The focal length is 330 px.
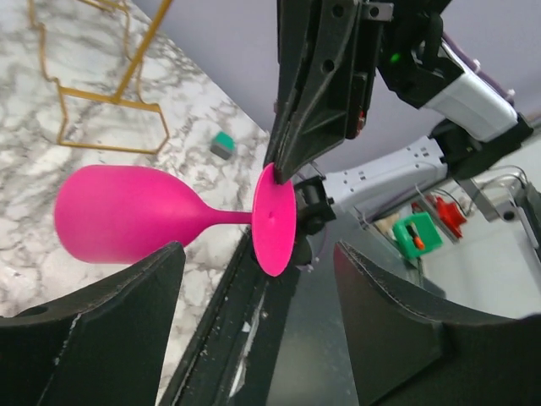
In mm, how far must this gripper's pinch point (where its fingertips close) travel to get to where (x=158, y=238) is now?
105

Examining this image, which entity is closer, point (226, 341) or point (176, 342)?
point (176, 342)

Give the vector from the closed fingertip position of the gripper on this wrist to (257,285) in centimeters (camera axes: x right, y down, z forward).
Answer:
(-2.1, 11.6, 42.3)

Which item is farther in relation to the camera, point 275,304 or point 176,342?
point 275,304

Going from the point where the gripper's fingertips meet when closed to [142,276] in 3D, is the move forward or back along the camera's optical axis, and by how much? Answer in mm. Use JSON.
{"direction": "back", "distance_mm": 47}

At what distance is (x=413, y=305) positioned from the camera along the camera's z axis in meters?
0.077

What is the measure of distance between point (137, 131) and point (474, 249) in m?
2.974

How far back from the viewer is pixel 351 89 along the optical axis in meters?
0.242

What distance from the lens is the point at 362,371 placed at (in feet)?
0.338

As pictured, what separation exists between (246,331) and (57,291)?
267 millimetres

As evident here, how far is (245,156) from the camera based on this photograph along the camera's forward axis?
28.79 inches

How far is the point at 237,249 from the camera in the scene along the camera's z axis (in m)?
0.583

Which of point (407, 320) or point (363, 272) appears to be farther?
point (363, 272)

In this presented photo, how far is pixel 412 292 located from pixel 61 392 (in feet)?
0.277

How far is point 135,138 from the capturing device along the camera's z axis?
1.800 feet

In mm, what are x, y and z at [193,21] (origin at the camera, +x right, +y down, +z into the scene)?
(-180, -422, 747)

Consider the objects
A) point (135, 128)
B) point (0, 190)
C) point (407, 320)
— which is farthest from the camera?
point (135, 128)

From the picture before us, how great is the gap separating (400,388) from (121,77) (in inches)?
26.02

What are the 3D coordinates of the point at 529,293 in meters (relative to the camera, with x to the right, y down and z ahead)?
(1.725, 0.578, 2.204)

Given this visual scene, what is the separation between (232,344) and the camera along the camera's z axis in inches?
19.15

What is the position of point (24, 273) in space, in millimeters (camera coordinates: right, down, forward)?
(-271, 72, 356)

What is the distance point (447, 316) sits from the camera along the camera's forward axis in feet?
0.221

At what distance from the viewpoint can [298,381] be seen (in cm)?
53.2

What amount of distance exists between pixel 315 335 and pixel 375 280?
0.557 metres

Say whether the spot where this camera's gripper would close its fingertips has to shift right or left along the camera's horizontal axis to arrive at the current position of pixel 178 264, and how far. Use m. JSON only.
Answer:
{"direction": "left", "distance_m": 0.033}

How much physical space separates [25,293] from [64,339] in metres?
0.368

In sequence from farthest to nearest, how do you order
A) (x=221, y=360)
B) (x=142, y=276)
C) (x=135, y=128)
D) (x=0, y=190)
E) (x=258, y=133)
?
(x=258, y=133), (x=135, y=128), (x=221, y=360), (x=0, y=190), (x=142, y=276)
